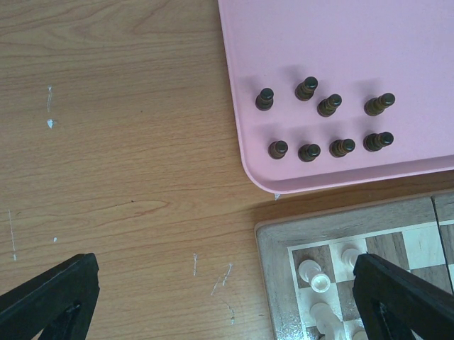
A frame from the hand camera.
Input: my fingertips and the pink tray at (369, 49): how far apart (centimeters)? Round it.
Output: Close to 25 cm.
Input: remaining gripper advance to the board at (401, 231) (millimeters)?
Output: 107 mm forward.
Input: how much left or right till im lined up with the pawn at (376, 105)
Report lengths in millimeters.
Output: About 127 mm to the right.
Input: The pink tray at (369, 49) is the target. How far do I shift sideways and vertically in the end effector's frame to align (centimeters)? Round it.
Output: It's 13 cm to the right and 7 cm up in the gripper's frame.
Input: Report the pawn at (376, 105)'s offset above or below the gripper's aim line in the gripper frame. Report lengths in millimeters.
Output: The up/down move of the end effector in its own frame that lines it up with the pawn at (376, 105) is 24 mm up.
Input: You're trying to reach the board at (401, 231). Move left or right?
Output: From what I can see, right.
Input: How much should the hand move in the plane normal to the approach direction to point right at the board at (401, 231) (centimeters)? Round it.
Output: To line the gripper up with the board at (401, 231) in its own frame, it should move 14 cm to the right and 6 cm down.
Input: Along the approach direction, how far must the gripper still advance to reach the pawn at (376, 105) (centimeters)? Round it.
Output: Looks like 16 cm.
